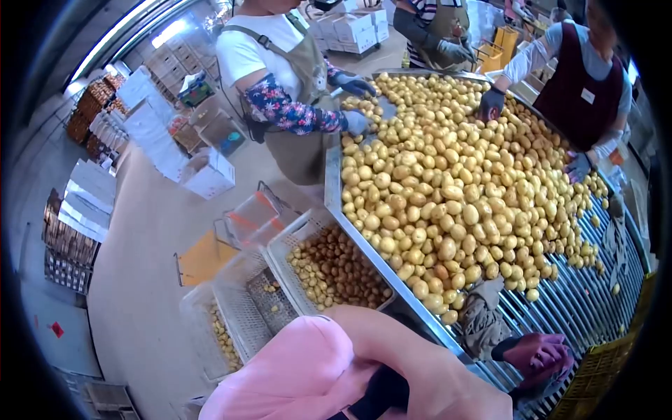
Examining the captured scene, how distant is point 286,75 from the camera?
55.0 centimetres

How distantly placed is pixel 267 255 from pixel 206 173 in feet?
4.13

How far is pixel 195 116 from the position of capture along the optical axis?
1789mm

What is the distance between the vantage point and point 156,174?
1965mm

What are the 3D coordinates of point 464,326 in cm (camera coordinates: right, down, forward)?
(32.0, 30.6, 40.5)

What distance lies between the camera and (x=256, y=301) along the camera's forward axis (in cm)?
109.6

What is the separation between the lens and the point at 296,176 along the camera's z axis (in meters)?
0.95

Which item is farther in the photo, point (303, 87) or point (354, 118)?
point (354, 118)

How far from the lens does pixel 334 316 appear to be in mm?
270

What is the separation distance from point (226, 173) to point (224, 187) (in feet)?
0.54

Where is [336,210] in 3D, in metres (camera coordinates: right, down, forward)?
(0.002, 0.017, 0.646)

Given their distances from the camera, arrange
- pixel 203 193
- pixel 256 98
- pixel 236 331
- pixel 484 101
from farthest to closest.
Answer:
pixel 203 193
pixel 236 331
pixel 484 101
pixel 256 98

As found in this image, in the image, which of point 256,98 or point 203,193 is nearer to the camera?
point 256,98

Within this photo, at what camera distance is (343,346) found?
22.1cm

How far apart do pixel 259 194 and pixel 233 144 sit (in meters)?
1.46

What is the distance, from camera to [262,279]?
1163mm

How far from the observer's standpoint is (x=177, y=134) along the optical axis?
1.82m

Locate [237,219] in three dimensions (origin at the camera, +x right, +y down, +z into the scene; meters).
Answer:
(-0.459, 0.069, 0.936)

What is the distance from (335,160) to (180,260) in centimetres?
101.2

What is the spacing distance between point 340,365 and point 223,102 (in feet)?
8.14

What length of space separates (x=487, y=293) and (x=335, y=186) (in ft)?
1.77

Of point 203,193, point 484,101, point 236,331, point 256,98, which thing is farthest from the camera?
point 203,193
